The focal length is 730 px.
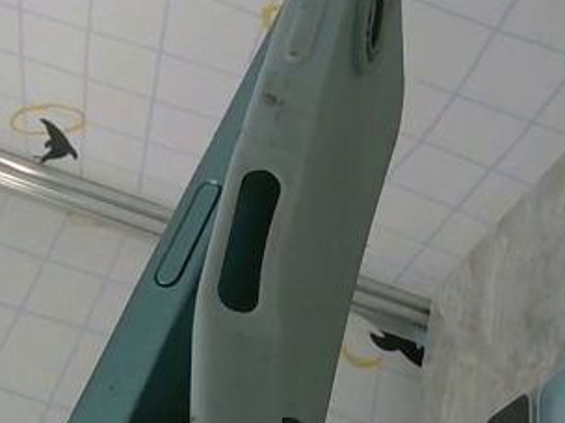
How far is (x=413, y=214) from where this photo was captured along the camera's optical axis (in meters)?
0.79

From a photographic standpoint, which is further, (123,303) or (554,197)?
(123,303)

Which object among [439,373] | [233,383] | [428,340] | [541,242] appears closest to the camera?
[233,383]

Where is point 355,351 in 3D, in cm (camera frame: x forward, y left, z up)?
(88.6, -8.7, -16.8)

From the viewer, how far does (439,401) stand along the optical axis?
2.396ft

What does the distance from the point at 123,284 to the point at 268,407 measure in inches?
31.39

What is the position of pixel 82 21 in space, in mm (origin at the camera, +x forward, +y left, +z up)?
(677, 190, 181)

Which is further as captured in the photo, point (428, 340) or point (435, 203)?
point (428, 340)

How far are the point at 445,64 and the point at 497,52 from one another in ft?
0.14

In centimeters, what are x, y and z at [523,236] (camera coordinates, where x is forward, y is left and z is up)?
(67.0, -21.5, -2.2)

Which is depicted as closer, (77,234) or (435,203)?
(435,203)

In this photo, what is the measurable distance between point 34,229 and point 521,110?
56.1 cm

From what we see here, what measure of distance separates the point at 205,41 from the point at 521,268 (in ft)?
1.14

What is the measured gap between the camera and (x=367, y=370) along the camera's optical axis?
87.5cm

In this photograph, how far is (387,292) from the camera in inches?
35.73

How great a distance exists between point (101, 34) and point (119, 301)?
318 mm

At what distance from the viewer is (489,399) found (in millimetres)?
623

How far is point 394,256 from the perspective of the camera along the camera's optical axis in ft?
2.83

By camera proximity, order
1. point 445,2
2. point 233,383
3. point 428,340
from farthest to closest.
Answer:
point 428,340 > point 445,2 > point 233,383

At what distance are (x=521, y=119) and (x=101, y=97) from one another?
416mm

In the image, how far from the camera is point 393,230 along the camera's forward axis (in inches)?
32.39

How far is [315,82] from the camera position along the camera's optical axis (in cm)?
11.3

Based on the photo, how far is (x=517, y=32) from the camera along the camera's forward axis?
0.58 meters
